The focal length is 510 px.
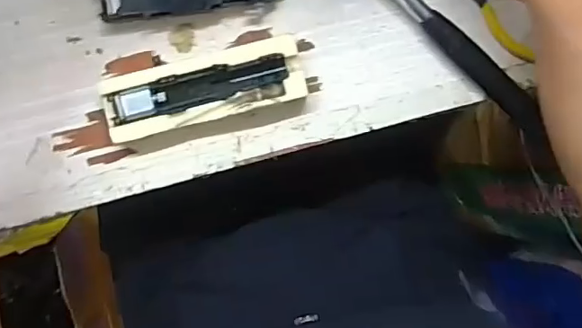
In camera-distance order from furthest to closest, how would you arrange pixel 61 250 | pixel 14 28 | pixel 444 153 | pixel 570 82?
pixel 444 153 > pixel 61 250 > pixel 14 28 > pixel 570 82

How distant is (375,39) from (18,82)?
25.8 centimetres

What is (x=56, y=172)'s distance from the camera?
1.200 feet

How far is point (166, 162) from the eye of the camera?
0.37 metres

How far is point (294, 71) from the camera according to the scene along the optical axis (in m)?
0.35

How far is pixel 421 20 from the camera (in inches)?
14.48

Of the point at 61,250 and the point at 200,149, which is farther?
the point at 61,250

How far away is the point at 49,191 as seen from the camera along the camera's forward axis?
1.206 ft

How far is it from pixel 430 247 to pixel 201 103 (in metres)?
0.24

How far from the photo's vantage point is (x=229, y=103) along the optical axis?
1.154ft

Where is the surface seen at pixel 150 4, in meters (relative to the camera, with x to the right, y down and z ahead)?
(-0.094, -0.108, 0.337)

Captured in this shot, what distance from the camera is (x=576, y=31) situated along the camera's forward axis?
0.984ft

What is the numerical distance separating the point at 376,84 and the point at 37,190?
0.849 feet

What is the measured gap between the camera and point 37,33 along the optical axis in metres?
0.35

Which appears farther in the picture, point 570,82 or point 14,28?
point 14,28

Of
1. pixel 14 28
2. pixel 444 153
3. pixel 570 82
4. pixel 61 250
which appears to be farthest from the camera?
pixel 444 153

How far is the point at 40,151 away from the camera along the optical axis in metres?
0.36

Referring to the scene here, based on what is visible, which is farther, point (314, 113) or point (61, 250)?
point (61, 250)

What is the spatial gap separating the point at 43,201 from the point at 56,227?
34.9 cm

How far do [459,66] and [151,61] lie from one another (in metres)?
0.23

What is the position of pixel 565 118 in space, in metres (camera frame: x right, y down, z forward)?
(0.177, -0.030, 0.325)

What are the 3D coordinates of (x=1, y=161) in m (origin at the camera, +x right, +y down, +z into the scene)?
(-0.205, -0.002, 0.362)

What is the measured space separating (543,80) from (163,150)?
26.6 centimetres
